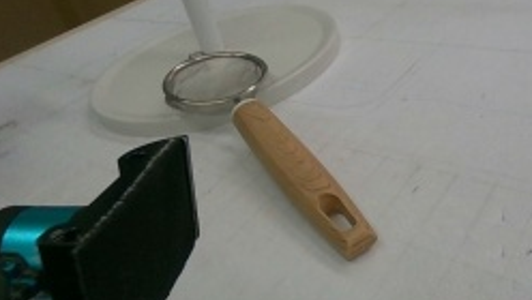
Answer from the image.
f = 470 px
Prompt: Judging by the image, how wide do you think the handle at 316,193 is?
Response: 0.021 m

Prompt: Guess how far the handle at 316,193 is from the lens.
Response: 0.204 m

